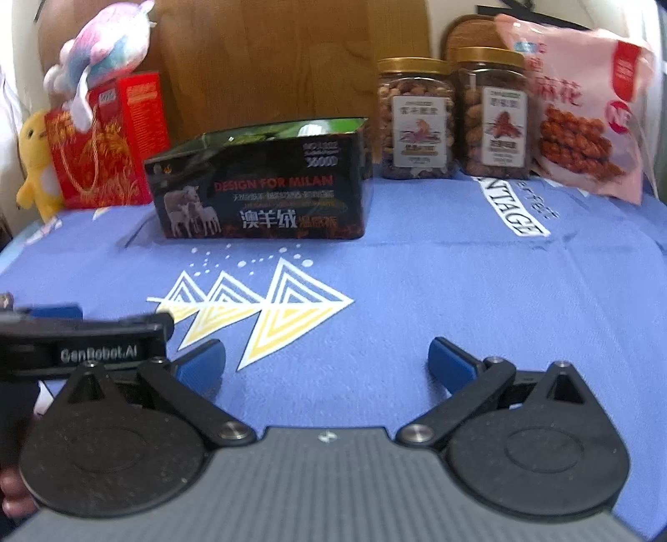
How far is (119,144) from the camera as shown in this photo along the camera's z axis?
341 mm

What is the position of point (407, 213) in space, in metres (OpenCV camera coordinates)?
(0.075, -0.049, 0.271)

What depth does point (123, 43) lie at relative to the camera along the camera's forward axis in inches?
10.71

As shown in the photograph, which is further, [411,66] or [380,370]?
[411,66]

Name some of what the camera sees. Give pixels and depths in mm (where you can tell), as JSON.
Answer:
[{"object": "pink snack bag", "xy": [584, 112]}, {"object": "red gift box", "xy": [104, 146], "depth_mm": 342}]

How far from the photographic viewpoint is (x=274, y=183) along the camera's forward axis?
9.12 inches

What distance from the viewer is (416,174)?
1.162 feet

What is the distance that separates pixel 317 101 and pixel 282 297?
1.117 feet

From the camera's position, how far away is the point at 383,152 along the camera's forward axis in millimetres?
359

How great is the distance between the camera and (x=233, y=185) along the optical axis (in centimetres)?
24.0

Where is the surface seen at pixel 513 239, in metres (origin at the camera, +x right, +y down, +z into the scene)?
(0.153, -0.023, 0.218)

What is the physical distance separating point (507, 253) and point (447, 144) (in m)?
0.189

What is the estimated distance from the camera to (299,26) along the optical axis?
34.0 centimetres

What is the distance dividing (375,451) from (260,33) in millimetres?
489

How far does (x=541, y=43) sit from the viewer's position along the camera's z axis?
238mm

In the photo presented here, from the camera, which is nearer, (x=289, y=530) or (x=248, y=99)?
(x=289, y=530)

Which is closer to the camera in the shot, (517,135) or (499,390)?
(499,390)

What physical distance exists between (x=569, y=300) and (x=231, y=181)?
264 millimetres
